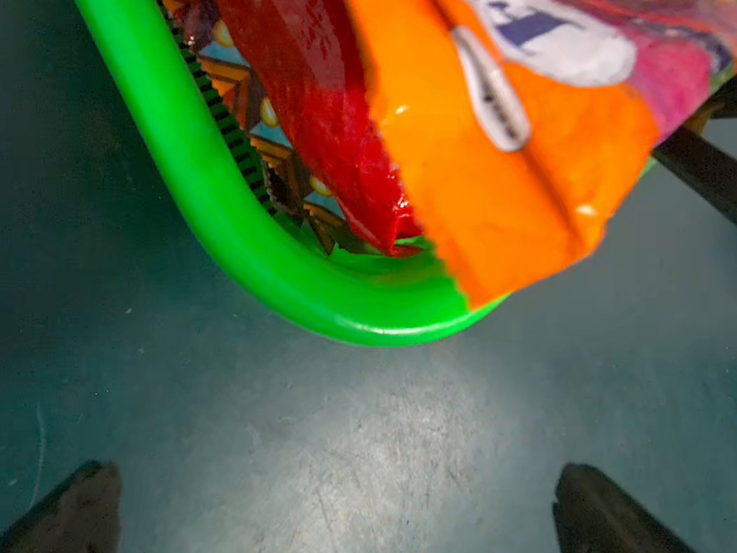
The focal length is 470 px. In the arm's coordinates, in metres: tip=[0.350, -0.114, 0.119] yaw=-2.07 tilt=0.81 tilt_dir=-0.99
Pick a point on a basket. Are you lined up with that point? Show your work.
Basket: pixel (367, 300)
Spot straight below the gripper: (222, 419)
Offset right in the image ~ 0.014 m
Offset up in the image ~ 0.039 m
Image right, in the arm's axes = (cos(yaw), sin(yaw)) = (cos(-2.07), sin(-2.07)) = (-0.479, -0.878)
Image up, in the arm's axes = (-sin(yaw), cos(yaw)) = (0.878, -0.479)
Move = offset right * image right + offset up * image up = 0.014 * (-0.479, -0.878) + 0.039 * (0.878, -0.479) = (0.028, -0.031) m
Target = tip + move = (0.350, -0.114) + (0.028, -0.031) = (0.378, -0.145) m
Length of the move = sqrt(0.028**2 + (-0.031)**2) = 0.042 m
Lined up (within 0.02 m)? 0.042 >= 0.02, so no
